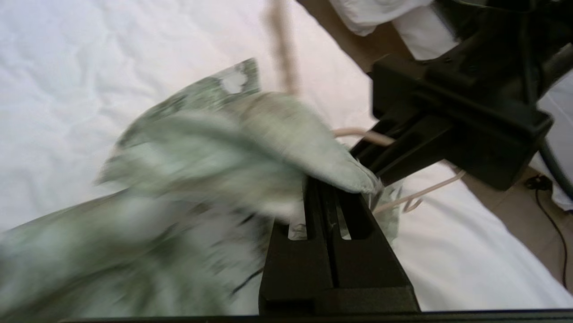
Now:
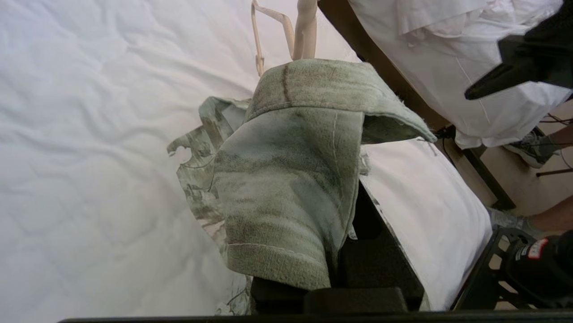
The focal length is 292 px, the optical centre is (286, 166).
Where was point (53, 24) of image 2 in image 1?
[34, 88]
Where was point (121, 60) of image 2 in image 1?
[88, 124]
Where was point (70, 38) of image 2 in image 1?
[45, 102]
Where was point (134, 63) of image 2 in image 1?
[100, 126]
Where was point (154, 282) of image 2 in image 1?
out of view
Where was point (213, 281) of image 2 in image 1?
out of view
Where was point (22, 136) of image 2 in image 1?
out of view
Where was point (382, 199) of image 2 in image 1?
hidden
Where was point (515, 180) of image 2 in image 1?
out of view
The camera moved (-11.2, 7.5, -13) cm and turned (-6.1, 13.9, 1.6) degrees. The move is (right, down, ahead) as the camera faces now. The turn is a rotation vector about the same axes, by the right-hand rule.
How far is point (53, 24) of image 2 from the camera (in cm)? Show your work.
Match in image 1: (34, 88)
Lens distortion: small
Without the rotation = (34, 88) rotated by (6.1, -13.9, -1.6) degrees = (-147, 33)
Disparity in x = -147 − 53 = -200 px
Pixels from centre = -147 − 286 = -433 px
Depth = (focal length × move right − pixels from centre × move ahead) ÷ disparity = (292 × (-11.2) − (-433) × (-13)) ÷ (-200) = (-3270.4 − 5629) ÷ (-200) = -8899.4 ÷ (-200) = 44.5 cm
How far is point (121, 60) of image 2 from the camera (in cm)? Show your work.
Match in image 1: (88, 124)
Lens distortion: small
Without the rotation = (88, 124) rotated by (6.1, -13.9, -1.6) degrees = (-48, 85)
Disparity in x = -48 − 121 = -169 px
Pixels from centre = -48 − 286 = -334 px
Depth = (focal length × move right − pixels from centre × move ahead) ÷ disparity = (292 × (-11.2) − (-334) × (-13)) ÷ (-169) = (-3270.4 − 4342) ÷ (-169) = -7612.4 ÷ (-169) = 45.0 cm
